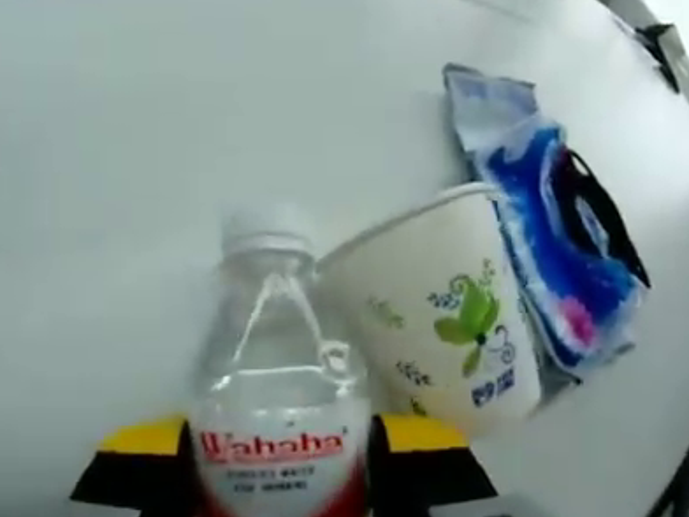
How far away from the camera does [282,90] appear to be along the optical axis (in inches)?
7.93

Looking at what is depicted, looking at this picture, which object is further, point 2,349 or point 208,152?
point 208,152

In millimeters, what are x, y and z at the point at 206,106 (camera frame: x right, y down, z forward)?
(-73, -84, 181)

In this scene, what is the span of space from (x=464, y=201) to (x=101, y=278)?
0.146 metres

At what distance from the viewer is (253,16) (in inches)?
8.86

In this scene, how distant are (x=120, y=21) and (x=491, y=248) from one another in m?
0.272

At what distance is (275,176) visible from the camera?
6.98 inches

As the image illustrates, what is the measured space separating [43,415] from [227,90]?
0.628 feet

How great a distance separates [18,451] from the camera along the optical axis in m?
0.093

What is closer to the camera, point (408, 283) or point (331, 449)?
point (331, 449)

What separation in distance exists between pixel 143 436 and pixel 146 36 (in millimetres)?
239

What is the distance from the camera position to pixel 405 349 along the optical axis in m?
0.119

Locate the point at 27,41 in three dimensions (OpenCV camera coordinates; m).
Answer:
(-0.223, -0.163, 0.161)

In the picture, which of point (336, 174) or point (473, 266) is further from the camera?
point (336, 174)

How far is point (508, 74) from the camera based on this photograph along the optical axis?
0.988 feet

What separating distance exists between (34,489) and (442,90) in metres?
0.335

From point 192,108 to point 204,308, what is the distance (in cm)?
11.1

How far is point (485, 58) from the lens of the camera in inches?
11.74

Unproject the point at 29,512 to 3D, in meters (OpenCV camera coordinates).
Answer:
(-0.123, 0.108, 0.084)

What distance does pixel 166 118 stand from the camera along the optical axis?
171mm

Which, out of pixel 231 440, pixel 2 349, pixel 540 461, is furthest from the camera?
pixel 540 461

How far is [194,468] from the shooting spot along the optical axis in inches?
3.31

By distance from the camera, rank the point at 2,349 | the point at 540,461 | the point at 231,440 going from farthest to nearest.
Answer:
1. the point at 540,461
2. the point at 2,349
3. the point at 231,440
